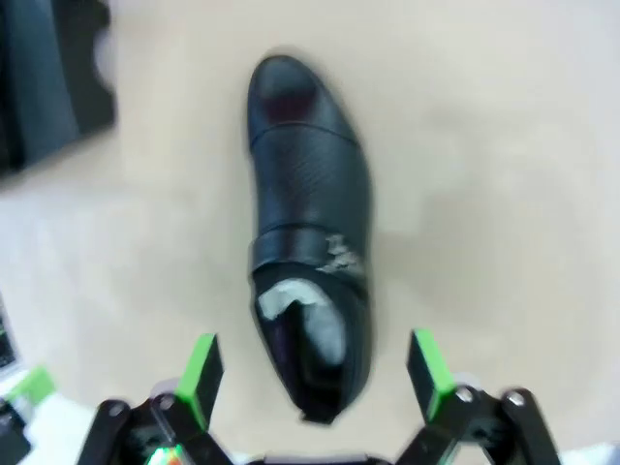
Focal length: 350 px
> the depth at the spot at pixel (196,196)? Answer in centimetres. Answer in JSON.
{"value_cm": 32}
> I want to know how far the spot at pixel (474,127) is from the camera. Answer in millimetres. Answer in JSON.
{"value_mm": 238}
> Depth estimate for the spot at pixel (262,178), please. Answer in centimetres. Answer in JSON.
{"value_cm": 24}
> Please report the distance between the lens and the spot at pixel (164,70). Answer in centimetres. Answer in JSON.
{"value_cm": 30}
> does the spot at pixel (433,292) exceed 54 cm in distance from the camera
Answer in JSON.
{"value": false}
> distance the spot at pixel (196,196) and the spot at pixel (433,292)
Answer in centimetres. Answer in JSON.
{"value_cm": 23}
